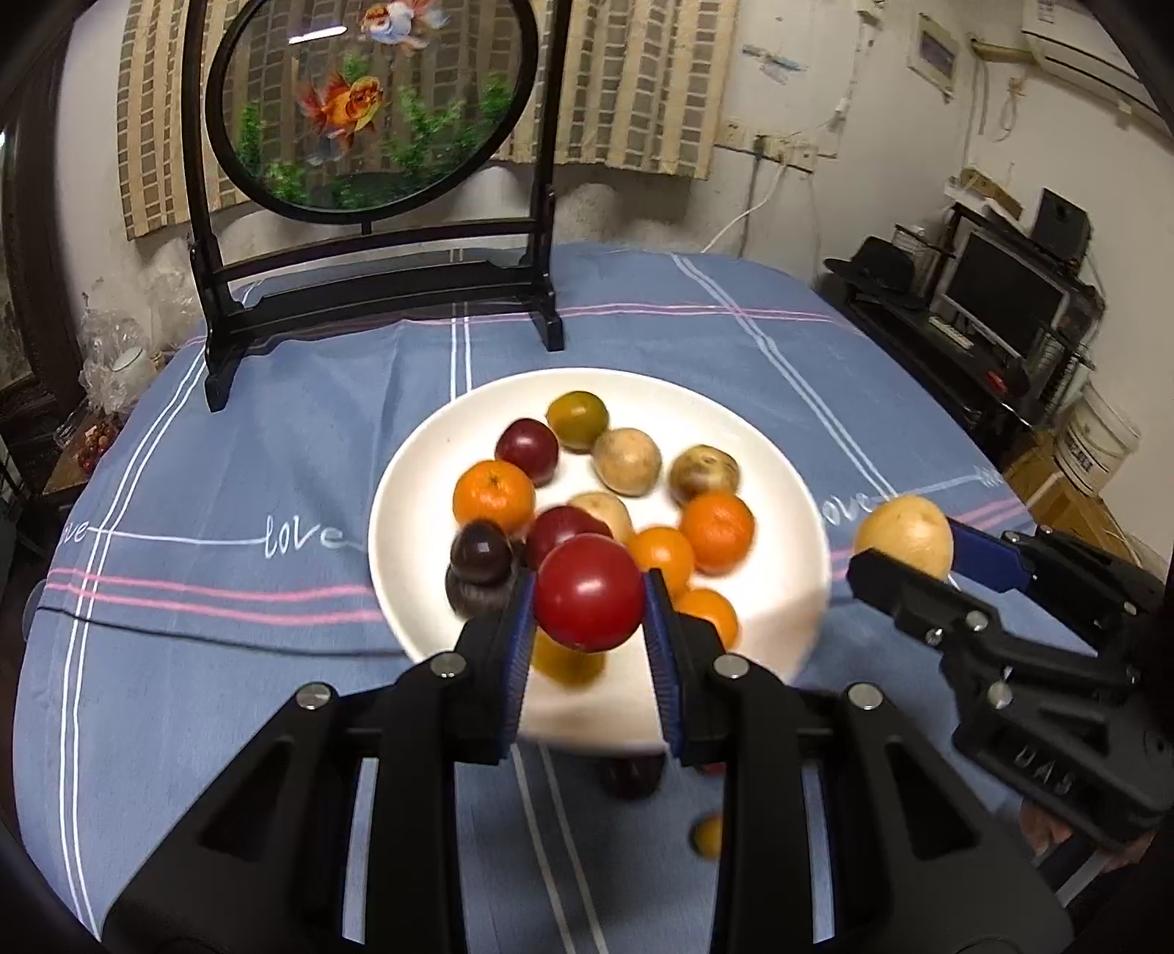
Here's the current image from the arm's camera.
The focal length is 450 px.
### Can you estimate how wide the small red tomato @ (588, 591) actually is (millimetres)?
I'd estimate 27 millimetres.

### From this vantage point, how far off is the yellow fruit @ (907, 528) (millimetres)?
About 114 millimetres.

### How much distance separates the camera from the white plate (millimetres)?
The depth is 233 millimetres.

